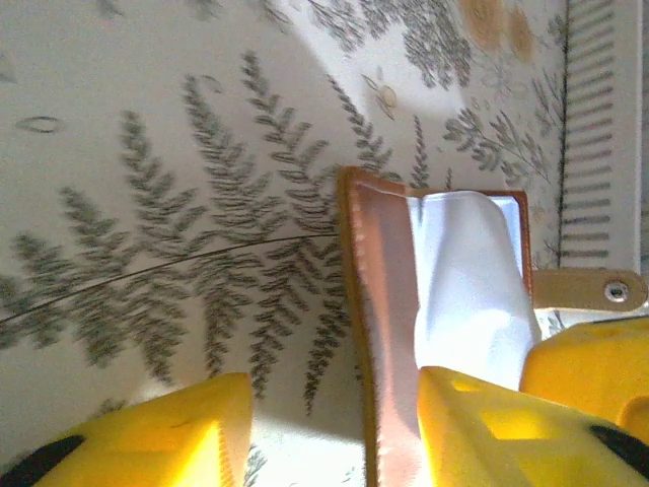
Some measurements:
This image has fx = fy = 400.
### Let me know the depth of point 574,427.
Looking through the camera, point 574,427 is about 6.3 centimetres away.

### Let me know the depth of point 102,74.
Looking through the camera, point 102,74 is about 8.4 centimetres away.

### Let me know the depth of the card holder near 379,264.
Looking through the camera, the card holder near 379,264 is about 10.5 centimetres away.

